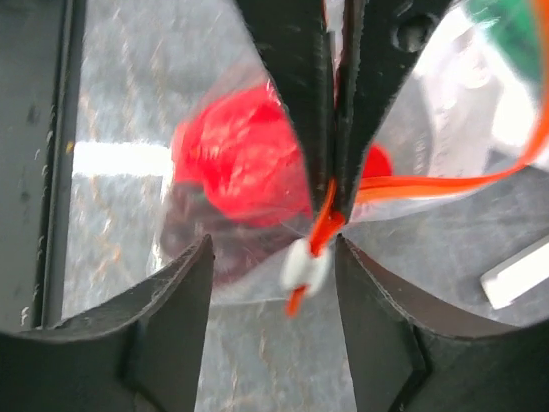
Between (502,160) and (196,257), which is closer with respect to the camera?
(196,257)

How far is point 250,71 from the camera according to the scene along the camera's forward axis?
1.254 ft

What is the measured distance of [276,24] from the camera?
79 millimetres

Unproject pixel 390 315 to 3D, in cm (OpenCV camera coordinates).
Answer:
(2.4, 2.3, 8.1)

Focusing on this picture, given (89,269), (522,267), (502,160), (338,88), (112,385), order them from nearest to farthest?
(112,385), (338,88), (89,269), (522,267), (502,160)

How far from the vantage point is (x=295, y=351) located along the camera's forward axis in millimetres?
350

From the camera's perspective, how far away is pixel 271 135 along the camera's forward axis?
0.202 metres

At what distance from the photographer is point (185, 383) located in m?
0.107

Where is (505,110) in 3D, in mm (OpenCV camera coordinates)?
(233, -96, 385)

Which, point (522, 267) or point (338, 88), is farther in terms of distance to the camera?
point (522, 267)

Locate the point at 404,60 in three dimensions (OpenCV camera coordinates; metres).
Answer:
(0.028, -0.032, 0.084)

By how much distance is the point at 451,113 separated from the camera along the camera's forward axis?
41.1 cm

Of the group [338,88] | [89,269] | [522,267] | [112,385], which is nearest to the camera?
[112,385]

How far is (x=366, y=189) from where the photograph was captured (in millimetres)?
151

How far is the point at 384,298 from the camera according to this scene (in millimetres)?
91

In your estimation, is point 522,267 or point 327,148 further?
point 522,267

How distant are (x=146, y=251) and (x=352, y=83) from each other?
288 millimetres

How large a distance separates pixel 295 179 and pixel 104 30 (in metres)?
0.276

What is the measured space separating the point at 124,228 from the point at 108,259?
2.9cm

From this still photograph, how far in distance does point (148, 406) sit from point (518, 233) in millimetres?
438

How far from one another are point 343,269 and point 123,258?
0.830 ft

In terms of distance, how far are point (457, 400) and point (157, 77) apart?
14.47 inches

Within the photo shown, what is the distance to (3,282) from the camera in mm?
315
